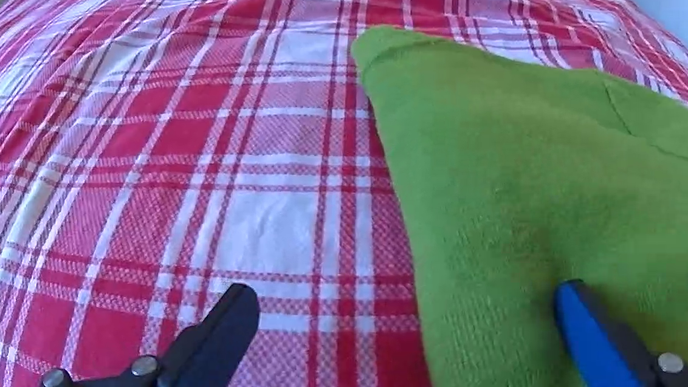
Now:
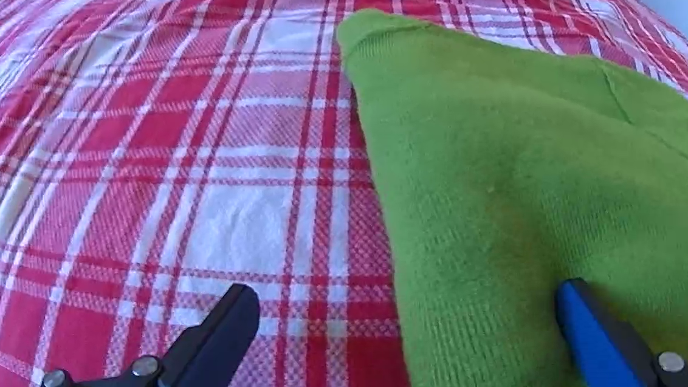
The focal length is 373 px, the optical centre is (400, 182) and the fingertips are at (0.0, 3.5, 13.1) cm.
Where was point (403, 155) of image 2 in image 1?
[420, 164]
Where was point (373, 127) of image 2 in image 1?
[391, 137]
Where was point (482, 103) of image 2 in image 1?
[492, 116]
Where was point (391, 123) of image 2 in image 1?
[409, 134]
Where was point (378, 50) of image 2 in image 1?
[393, 64]
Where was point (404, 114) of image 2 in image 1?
[420, 126]
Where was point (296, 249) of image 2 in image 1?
[324, 251]
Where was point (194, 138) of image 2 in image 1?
[218, 145]
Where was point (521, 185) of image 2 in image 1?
[528, 193]
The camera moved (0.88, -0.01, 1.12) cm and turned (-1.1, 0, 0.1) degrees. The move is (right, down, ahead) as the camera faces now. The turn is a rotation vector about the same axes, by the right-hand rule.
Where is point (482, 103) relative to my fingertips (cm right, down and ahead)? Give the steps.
In image 1: (492, 116)
Lens distortion: too large to triangulate
Depth ≈ 14.3 cm
Right of the camera = (x − centre x) × depth / focal length = (482 − 400) × 14.3 / 373 = 3.1 cm
Down from the camera = (y − centre y) × depth / focal length = (103 − 182) × 14.3 / 373 = -3.0 cm
From the fingertips = (right, down, depth) − fingertips = (3.1, -3.0, 14.3) − (0.0, 3.5, 13.1) = (3.1, -6.5, 1.2) cm
Between the fingers? no
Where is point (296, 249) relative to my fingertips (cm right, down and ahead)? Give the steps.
In image 1: (324, 251)
Lens distortion: small
Corrected for the turn = (324, 251) rotated by (1.1, 0, -0.1) degrees = (324, 244)
Shift in x = 324 − 296 = 28 px
Pixels from centre = 324 − 400 = -76 px
Depth = (focal length × move right − pixels from centre × move ahead) / shift = (373 × 0.88 − (-76) × 1.12) / 28 = (328.24 − (-85.12)) / 28 = 413.36 / 28 = 14.8 cm
Right of the camera ≈ -4.3 cm
Down from the camera ≈ 2.7 cm
From the fingertips = (right, down, depth) − fingertips = (-4.3, 2.7, 14.8) − (0.0, 3.5, 13.1) = (-4.3, -0.8, 1.7) cm
Between the fingers? no
